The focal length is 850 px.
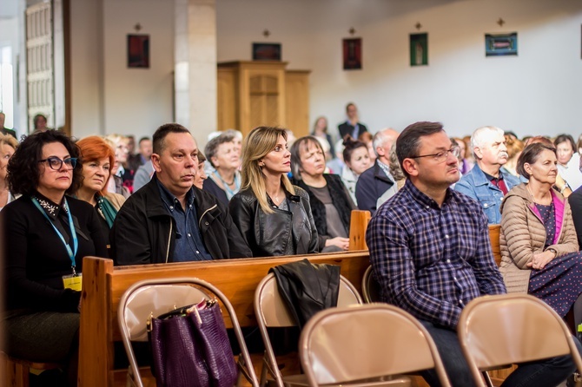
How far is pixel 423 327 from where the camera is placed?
3.21 metres

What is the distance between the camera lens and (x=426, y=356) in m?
3.20

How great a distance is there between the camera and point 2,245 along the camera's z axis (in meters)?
3.98

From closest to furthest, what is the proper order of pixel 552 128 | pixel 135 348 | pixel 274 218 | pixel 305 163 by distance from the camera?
pixel 135 348 < pixel 274 218 < pixel 305 163 < pixel 552 128

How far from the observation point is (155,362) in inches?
131

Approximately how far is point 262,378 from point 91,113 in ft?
45.4

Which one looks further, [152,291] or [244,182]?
[244,182]

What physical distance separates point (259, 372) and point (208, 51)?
10383 millimetres

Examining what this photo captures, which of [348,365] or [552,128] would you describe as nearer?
[348,365]

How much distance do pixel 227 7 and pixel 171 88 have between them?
6.80ft

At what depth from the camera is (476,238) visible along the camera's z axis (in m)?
4.05

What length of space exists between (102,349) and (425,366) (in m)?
1.36

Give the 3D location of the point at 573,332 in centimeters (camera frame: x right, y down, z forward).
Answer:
(186, 92, 556)

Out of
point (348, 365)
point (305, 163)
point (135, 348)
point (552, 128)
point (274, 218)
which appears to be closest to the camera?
point (348, 365)

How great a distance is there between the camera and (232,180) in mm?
7320

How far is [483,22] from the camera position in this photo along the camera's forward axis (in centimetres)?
1717

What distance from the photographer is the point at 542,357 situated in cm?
344

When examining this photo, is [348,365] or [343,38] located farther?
[343,38]

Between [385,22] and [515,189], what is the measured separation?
12.9 metres

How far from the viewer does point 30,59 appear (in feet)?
55.2

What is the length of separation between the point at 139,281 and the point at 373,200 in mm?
3662

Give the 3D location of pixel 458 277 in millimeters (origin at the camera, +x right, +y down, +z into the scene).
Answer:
(776, 389, 3934)

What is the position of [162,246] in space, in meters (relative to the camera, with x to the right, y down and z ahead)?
(-0.65, 0.27, 4.28)
